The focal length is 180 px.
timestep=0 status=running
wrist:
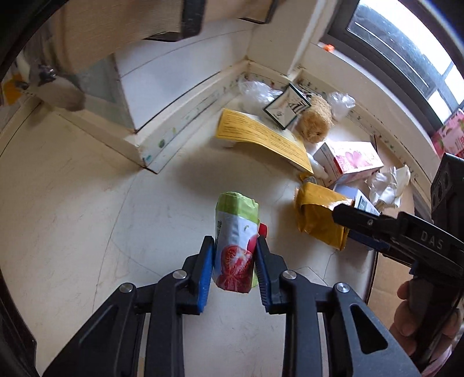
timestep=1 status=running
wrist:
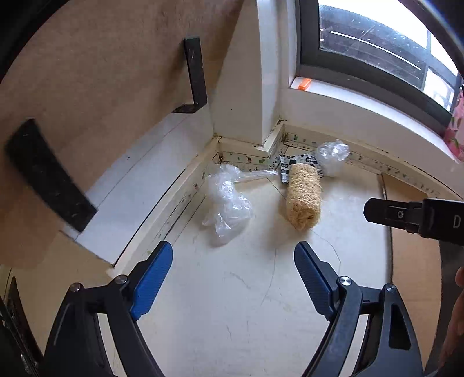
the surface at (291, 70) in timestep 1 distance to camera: 0.255 m.
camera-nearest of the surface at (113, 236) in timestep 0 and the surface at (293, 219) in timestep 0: The surface at (113, 236) in timestep 0.
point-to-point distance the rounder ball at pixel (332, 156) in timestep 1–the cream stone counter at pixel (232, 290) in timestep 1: 0.228 m.
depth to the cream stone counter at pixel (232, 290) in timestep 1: 0.182 m.
